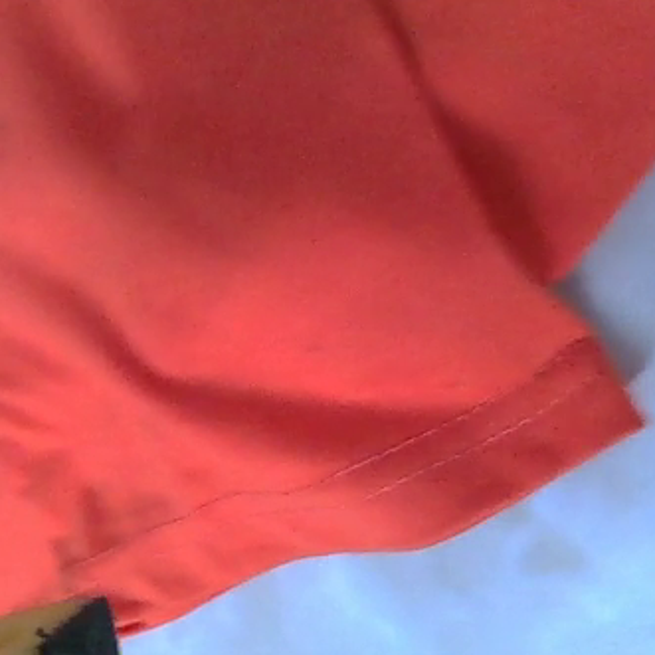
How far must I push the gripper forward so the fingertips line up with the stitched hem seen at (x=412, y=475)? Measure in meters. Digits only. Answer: 0.056
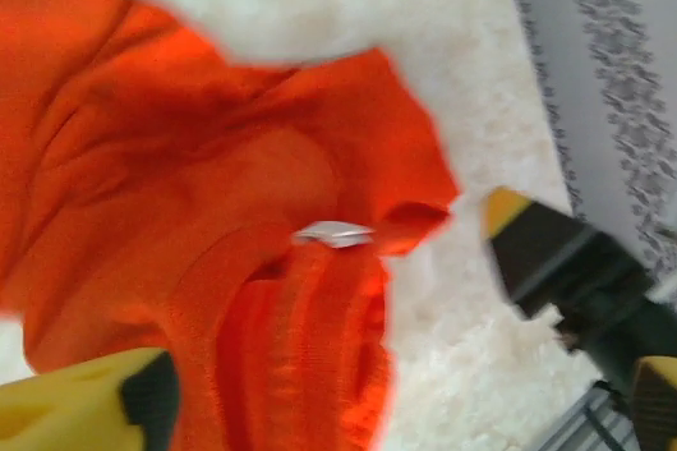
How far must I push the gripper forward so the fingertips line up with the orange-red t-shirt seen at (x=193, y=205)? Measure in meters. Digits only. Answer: 0.201
